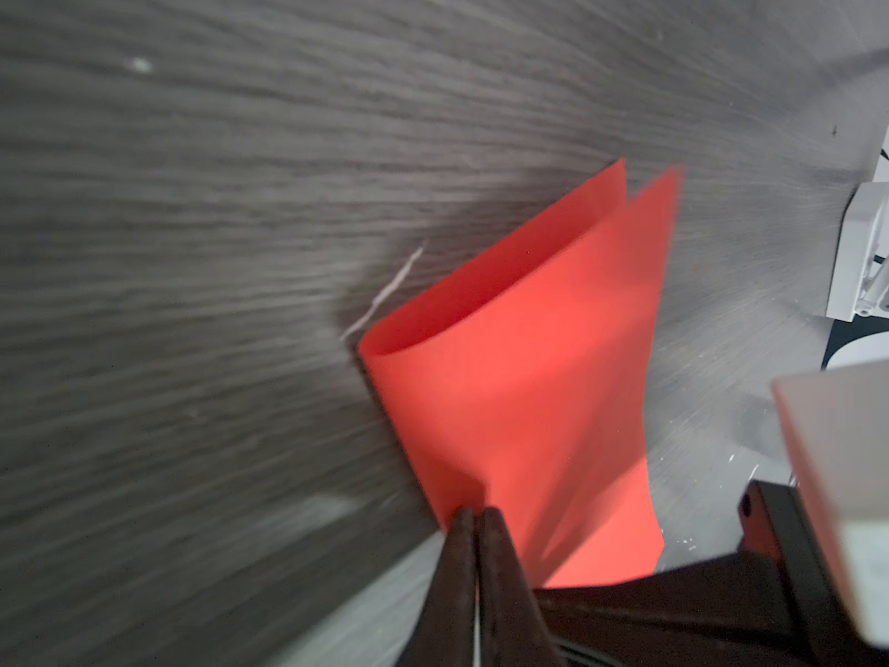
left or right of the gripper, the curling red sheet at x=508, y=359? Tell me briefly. To grasp the curling red sheet at x=508, y=359, the jaws have to slide right.
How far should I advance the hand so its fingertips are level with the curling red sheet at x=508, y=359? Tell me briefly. The axial distance from the jaws to the curling red sheet at x=508, y=359 is 2.0 centimeters.
